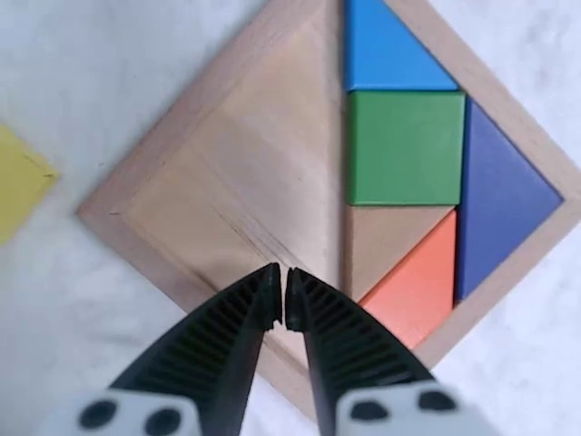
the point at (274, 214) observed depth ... 13.5 centimetres.
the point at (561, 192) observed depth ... 13.4 centimetres.
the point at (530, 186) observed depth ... 13.3 centimetres.
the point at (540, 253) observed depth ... 13.6 centimetres.
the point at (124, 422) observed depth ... 7.0 centimetres.
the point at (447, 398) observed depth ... 7.6 centimetres.
